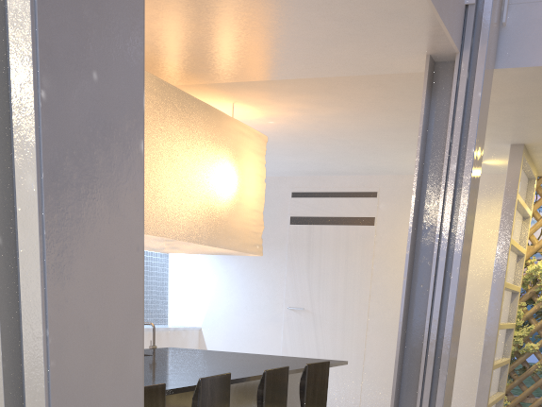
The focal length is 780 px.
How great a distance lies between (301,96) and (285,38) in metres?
0.59

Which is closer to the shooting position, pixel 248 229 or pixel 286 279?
pixel 248 229

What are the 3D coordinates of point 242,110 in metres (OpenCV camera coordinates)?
(-0.10, -0.30, 3.21)

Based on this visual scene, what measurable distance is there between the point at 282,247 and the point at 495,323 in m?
1.50

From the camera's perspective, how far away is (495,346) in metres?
3.44

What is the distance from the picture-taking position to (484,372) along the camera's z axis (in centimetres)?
344

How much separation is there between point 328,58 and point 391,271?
2.03 meters

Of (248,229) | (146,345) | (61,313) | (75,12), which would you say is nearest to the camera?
(61,313)

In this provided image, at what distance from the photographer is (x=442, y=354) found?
2.33 meters

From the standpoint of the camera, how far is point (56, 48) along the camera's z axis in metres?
0.68

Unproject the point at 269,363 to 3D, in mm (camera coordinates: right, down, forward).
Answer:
(-5, 529, 2862)

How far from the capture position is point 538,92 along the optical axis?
9.08 ft

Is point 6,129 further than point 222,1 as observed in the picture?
No

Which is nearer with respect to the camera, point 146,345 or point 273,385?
point 273,385

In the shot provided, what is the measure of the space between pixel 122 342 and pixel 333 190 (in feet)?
12.7

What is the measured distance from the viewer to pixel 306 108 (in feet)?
10.3

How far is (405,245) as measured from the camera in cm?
438

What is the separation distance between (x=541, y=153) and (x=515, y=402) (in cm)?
127

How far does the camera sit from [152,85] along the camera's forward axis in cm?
253

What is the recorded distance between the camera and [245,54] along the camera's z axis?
100 inches

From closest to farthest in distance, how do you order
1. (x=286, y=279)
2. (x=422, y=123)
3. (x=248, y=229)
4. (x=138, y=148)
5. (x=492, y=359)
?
(x=138, y=148) → (x=422, y=123) → (x=248, y=229) → (x=492, y=359) → (x=286, y=279)

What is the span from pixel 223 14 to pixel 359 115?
41.6 inches

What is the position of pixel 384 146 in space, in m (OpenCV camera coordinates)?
(0.48, -0.21, 3.73)
